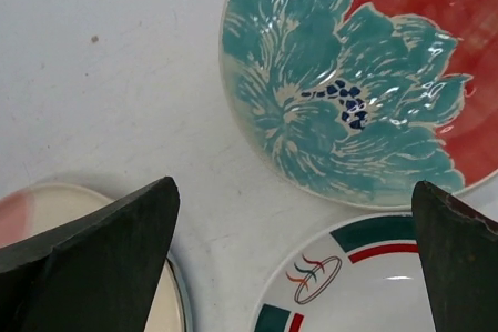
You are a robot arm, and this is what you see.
Looking at this picture, how long is the teal flower @ (342,97) in centimeters? No need to be exact.

18 cm

Would a 20 cm slot accommodate the teal flower @ (342,97) widthwise? True or false?

true

How far into the scene is the plate @ (396,28), counting from the camera in centimeters? No need to be exact.

28 cm

What's the z-distance of the teal flower @ (342,97) from the camera in centimeters? No need to be exact.

29 cm

